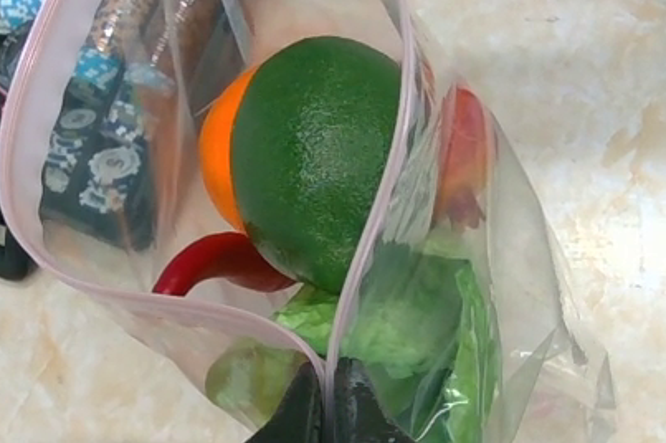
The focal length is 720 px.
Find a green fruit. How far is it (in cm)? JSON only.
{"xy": [314, 119], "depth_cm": 18.2}
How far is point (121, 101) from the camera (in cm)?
21.0
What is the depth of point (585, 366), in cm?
43.1
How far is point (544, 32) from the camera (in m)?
0.494
